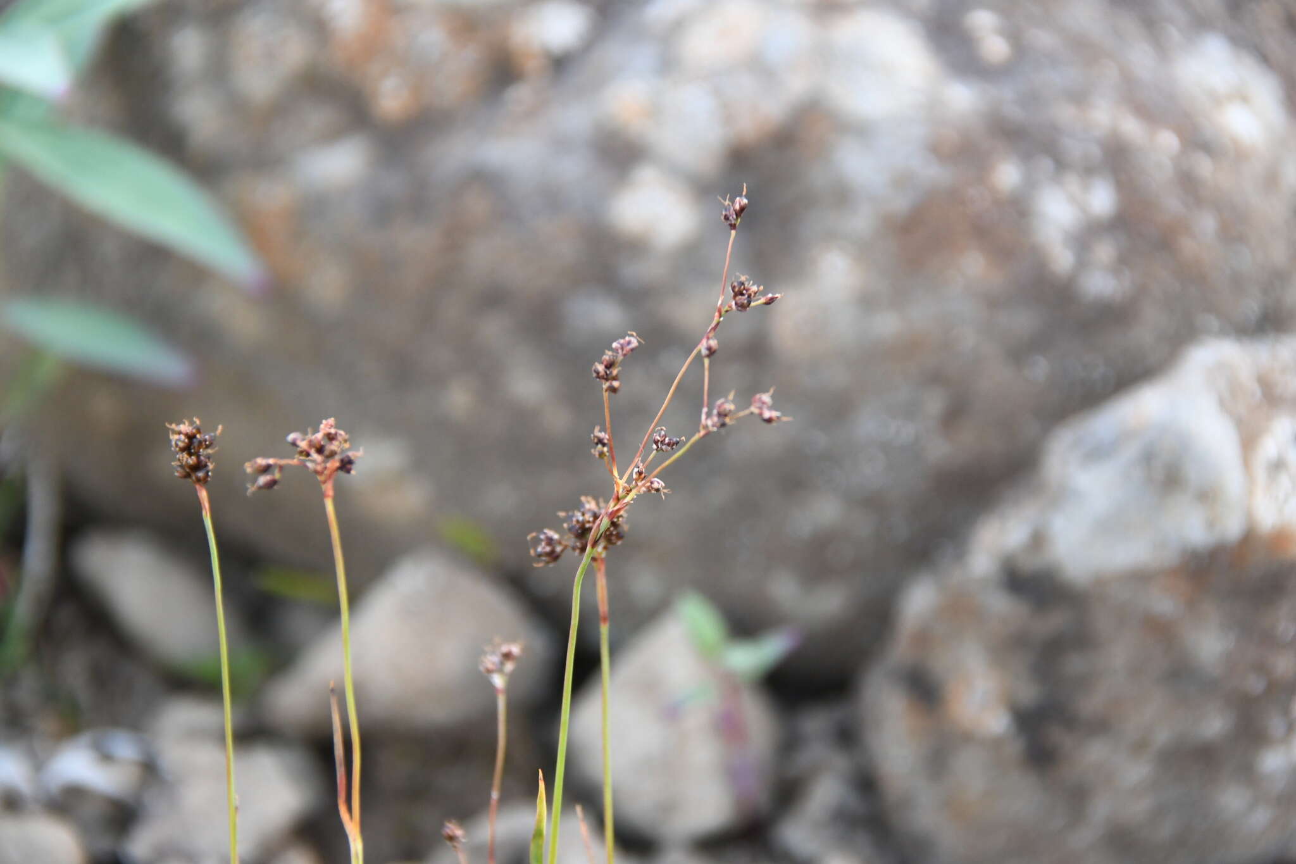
- Need the blurred stone at (415, 653)'s length. I need it in inches. Leave out the unit.
= 2.4
- checking depth order, the blurred green leaf at (238, 670) or the dark flower cluster at (310, 456) nearer the camera?
= dark flower cluster
- Could you tell me how long the dark flower cluster at (310, 456) is in the real world? I need it in inches. Leave out the unit.
= 0.6
- i need the depth for the blurred stone at (415, 653)
I need it in inches. Leave out the unit.
= 12.3
- To pick up the blurred green leaf at (238, 670), how wide is it across? I need it in inches. Leave out the unit.
= 0.4
